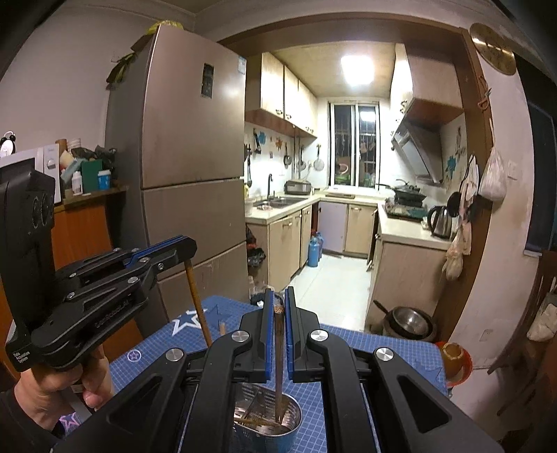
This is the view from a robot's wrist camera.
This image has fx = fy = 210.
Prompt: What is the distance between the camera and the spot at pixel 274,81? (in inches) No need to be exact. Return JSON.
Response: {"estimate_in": 63}

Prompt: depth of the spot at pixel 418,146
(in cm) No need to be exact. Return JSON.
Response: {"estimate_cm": 140}

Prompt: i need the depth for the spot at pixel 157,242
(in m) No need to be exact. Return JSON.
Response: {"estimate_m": 0.70}

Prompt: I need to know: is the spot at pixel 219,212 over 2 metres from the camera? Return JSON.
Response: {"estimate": false}

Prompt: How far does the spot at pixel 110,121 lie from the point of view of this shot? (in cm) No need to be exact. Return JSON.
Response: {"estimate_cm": 75}

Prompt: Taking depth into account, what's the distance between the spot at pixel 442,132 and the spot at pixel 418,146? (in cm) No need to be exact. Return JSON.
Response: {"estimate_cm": 30}

